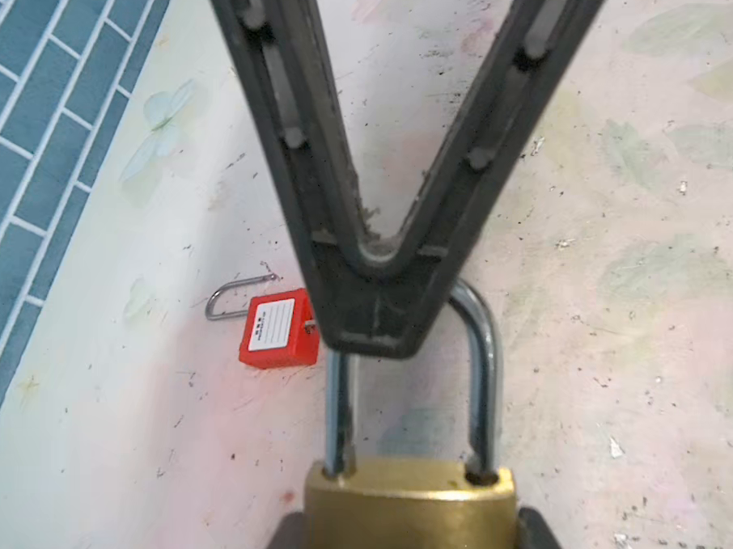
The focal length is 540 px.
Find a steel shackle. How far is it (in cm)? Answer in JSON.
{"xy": [485, 395], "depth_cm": 9.3}
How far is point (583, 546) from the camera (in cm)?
21.3
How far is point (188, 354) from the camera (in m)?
0.38
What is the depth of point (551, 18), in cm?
6.8
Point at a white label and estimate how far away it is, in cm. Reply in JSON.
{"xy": [274, 314], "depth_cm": 32.7}
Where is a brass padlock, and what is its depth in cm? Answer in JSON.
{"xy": [408, 524], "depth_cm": 8.6}
